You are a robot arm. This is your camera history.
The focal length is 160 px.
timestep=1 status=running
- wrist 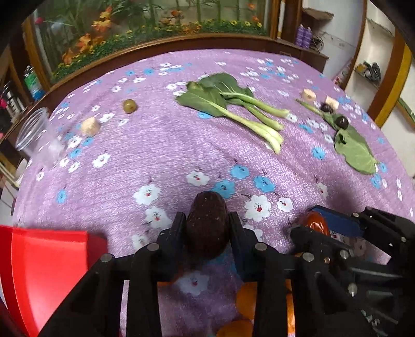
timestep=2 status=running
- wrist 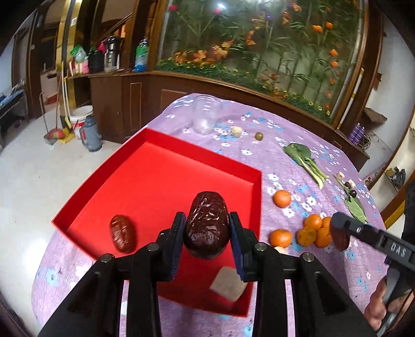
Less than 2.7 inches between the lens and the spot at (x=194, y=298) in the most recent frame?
No.
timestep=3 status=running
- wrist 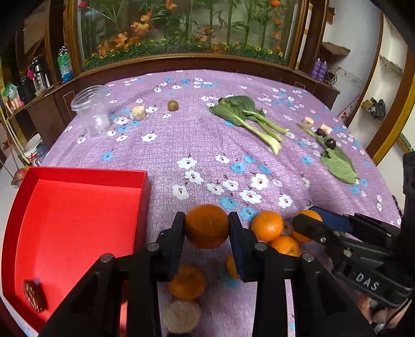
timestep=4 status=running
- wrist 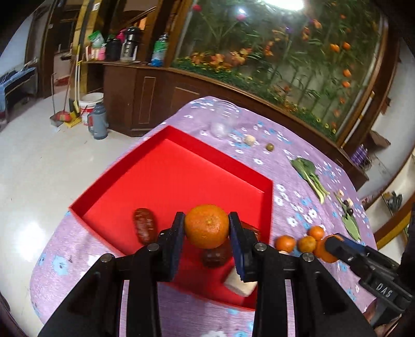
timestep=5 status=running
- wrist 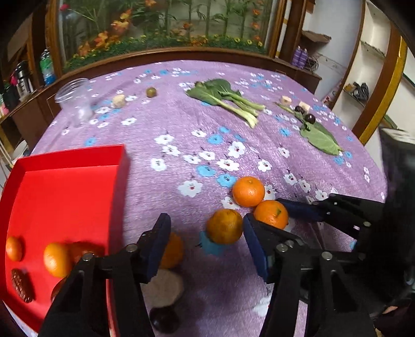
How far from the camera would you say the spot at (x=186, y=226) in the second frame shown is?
4.1 inches or so.
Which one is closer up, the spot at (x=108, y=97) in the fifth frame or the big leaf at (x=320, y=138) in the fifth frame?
The big leaf at (x=320, y=138) in the fifth frame is nearer the lens.
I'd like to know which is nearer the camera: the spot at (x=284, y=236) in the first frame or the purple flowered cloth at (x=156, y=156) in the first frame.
Pretty sure it's the spot at (x=284, y=236) in the first frame.
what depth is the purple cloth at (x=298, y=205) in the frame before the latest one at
The purple cloth at (x=298, y=205) in the frame before the latest one sits about 12.6 inches away.
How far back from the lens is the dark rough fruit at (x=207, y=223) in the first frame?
It's 3.9 inches away.
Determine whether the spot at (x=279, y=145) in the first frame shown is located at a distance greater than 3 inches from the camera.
Yes.
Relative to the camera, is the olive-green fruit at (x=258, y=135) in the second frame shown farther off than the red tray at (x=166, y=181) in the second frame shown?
Yes.
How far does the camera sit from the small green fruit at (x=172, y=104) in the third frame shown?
Roughly 12.0 inches from the viewpoint.
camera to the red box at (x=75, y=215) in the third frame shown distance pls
Looks like 5.9 inches.
